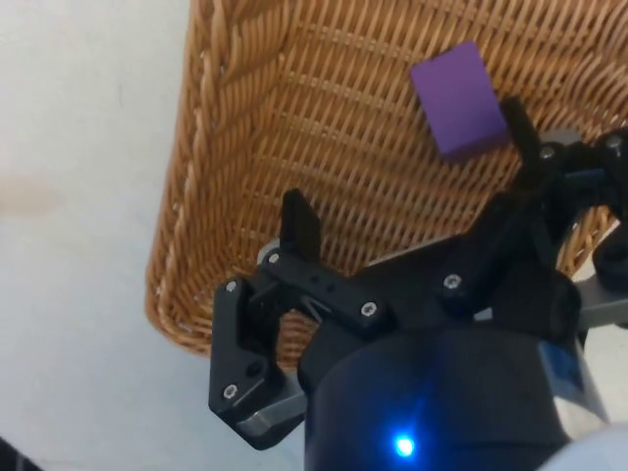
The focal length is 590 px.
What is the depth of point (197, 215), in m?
0.298
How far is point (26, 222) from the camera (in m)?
0.374
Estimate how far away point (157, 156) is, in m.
0.337
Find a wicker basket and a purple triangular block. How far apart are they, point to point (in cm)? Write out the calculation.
Wicker basket: pixel (206, 148), depth ~ 26.4 cm
Purple triangular block: pixel (459, 99), depth ~ 26.2 cm
Offset across the image ~ 11.3 cm
Depth offset = 26.4 - 26.2 = 0.2 cm
Straight-line distance = sqrt(offset across the image**2 + depth offset**2) = sqrt(11.3**2 + 0.2**2) = 11.3 cm
